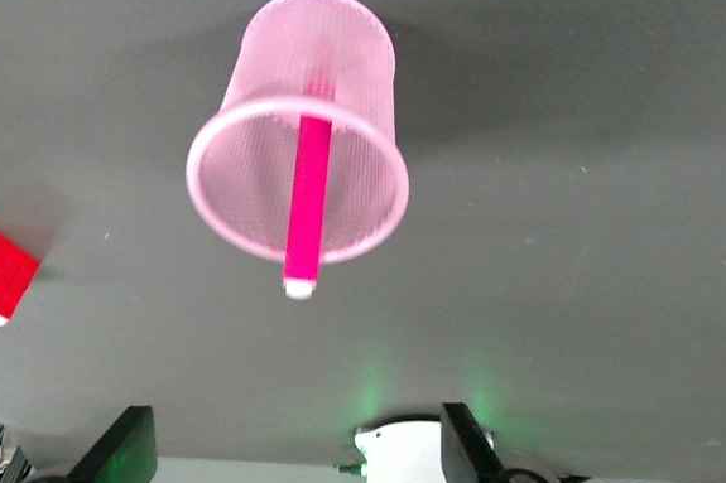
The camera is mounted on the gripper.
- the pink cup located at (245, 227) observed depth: 9 inches
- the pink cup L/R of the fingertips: left
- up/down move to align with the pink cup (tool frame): up: 3 inches
